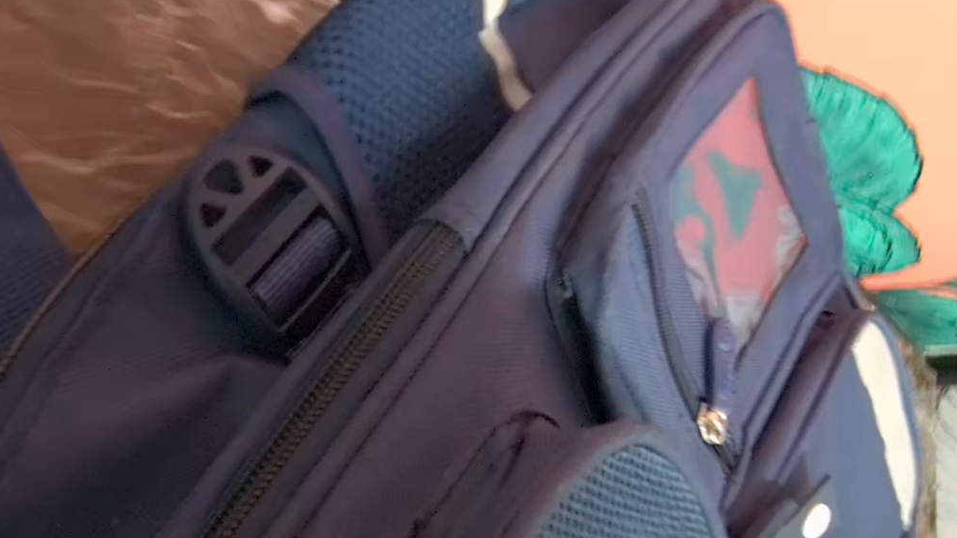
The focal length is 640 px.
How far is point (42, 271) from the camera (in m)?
0.139
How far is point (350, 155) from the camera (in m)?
0.145
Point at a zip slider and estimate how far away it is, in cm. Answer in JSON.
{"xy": [721, 340], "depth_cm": 21.1}
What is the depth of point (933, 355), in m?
0.687
